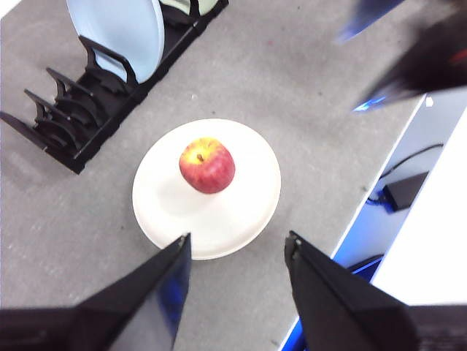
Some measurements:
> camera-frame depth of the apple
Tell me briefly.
Around 15.9 inches.
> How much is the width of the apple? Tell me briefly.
Something like 2.9 inches.
